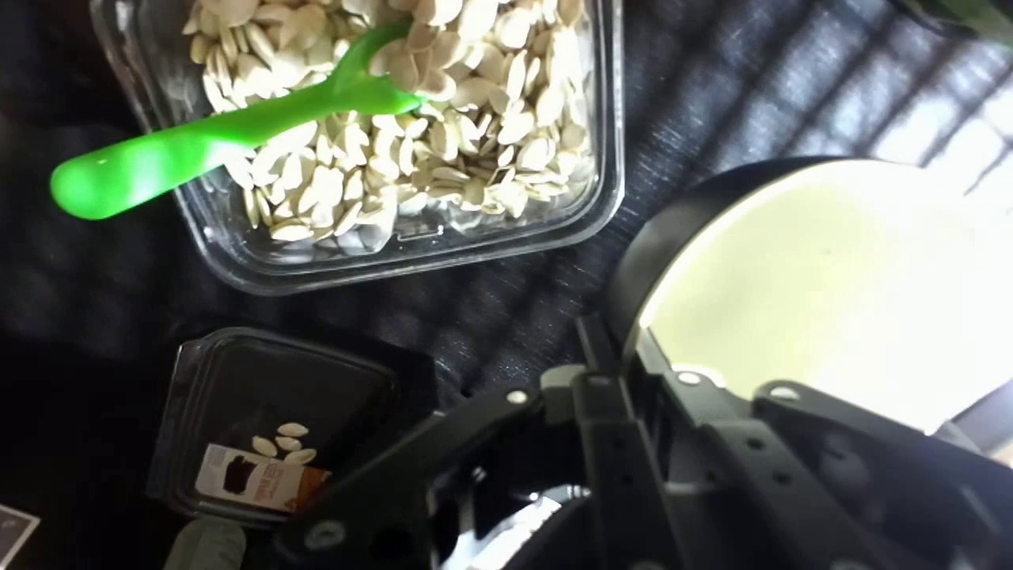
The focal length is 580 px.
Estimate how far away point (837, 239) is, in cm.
17.0
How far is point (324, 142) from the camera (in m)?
0.251
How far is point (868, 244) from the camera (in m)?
0.171
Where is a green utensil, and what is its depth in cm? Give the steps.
Pixel: (174, 158)
Edge pixels: (50, 189), (374, 76)
Size in the image = √((374 - 50)² + (189 - 76)²) = 343 px
Real size ≈ 11.9 cm
Depth = focal length · real size / size in the image = 580 · 11.9 / 343 = 20.1 cm
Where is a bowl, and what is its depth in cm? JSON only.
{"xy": [807, 268], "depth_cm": 17.9}
